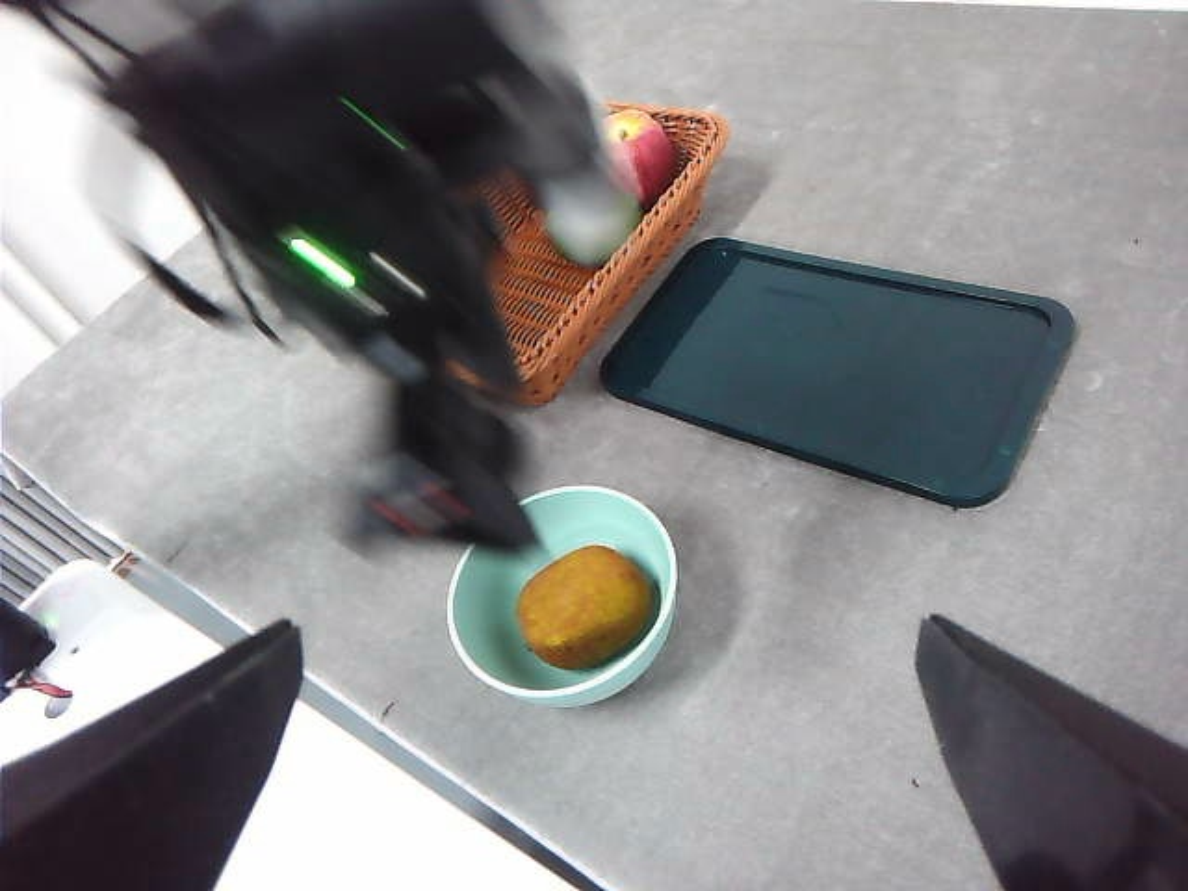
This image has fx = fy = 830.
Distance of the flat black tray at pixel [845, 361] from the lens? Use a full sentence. As far as I can tell, the flat black tray at pixel [845, 361] is 53.3 cm from the camera.
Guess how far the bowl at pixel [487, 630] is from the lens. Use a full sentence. The bowl at pixel [487, 630] appears at a camera distance of 44.2 cm.
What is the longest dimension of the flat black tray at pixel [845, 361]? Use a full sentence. The overall length of the flat black tray at pixel [845, 361] works out to 27.1 cm.
